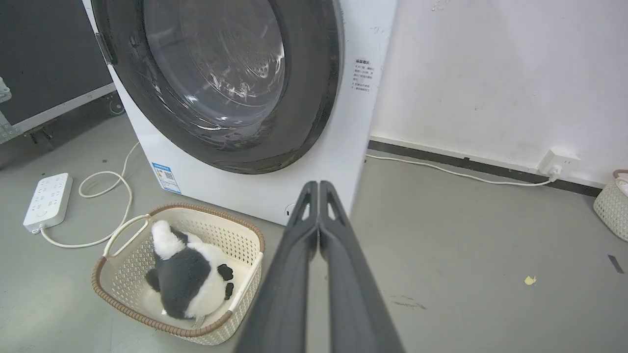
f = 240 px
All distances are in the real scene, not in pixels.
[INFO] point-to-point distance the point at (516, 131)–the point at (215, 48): 100 cm.
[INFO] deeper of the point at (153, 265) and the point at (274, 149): The point at (153, 265).
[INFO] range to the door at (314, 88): 36 cm.
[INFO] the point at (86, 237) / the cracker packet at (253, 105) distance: Not in this picture.
